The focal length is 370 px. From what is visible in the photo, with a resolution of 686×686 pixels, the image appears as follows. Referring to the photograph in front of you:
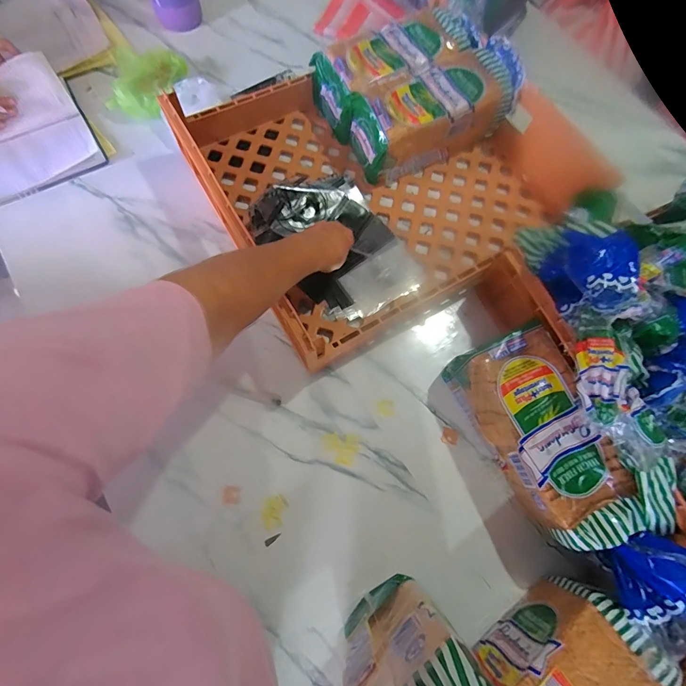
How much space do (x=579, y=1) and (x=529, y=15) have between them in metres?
0.946

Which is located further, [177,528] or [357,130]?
[357,130]

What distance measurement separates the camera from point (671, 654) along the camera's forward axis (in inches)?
14.91

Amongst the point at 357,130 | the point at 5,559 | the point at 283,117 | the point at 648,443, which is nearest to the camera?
the point at 5,559

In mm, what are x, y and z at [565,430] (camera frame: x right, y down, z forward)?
(277, 109, 466)

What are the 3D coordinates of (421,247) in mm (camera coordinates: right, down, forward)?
(139, -169, 658)

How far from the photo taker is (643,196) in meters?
0.663

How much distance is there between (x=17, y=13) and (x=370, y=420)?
1156mm

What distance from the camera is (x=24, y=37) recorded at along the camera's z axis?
820mm

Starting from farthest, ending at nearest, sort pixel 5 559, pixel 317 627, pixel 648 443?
pixel 317 627, pixel 648 443, pixel 5 559

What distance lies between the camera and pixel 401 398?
56.5cm

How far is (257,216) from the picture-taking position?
60.8 centimetres

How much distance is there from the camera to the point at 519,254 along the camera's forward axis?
517 millimetres

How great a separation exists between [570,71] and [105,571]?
1243 millimetres

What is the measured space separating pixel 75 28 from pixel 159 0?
0.205m

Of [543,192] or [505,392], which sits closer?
[505,392]

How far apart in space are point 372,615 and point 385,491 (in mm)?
144

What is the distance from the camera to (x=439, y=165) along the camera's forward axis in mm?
713

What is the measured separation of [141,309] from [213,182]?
35.6 cm

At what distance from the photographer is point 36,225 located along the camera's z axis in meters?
0.662

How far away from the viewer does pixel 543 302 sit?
504 millimetres

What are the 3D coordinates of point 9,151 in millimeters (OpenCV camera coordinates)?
(-623, -358, 698)

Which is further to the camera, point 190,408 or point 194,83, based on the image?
point 194,83
